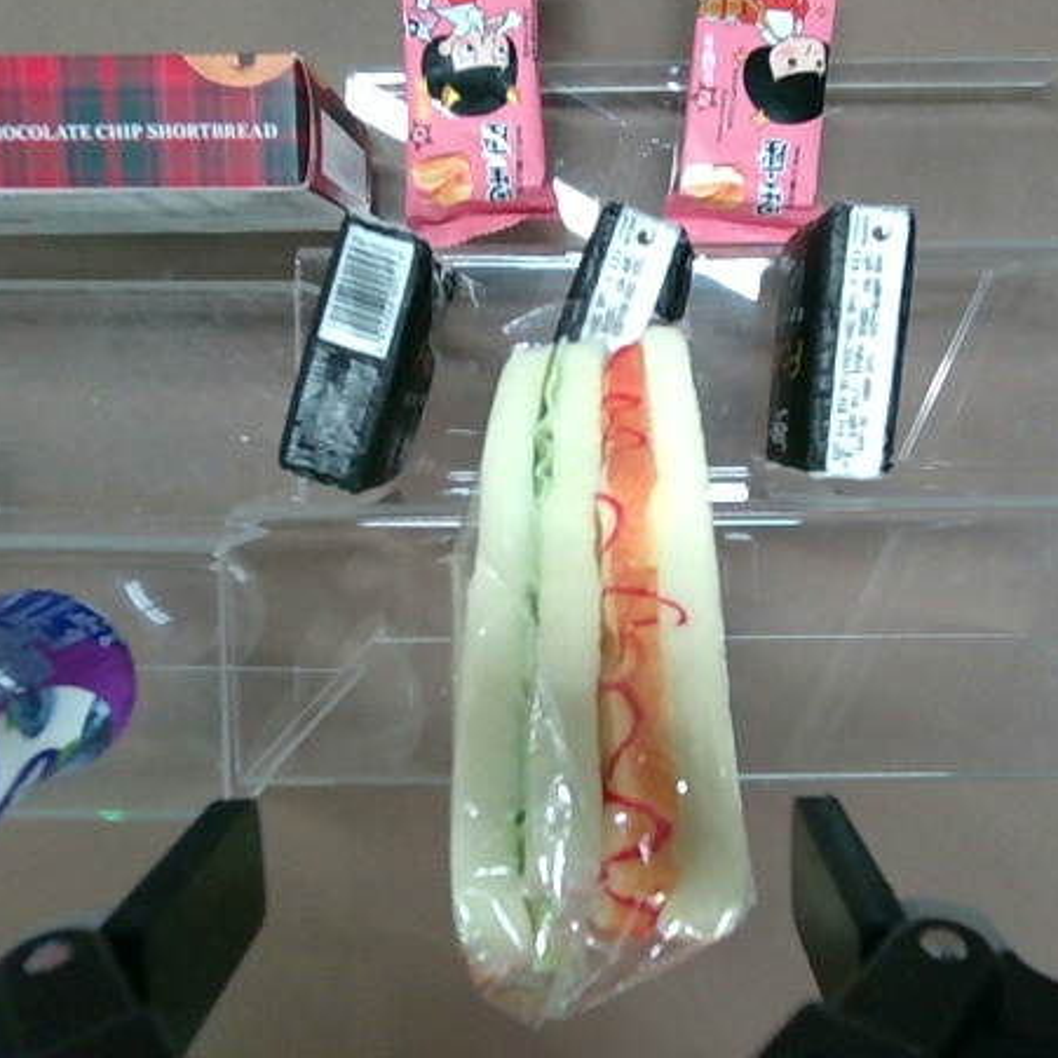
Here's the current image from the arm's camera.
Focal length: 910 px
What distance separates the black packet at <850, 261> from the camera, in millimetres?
243
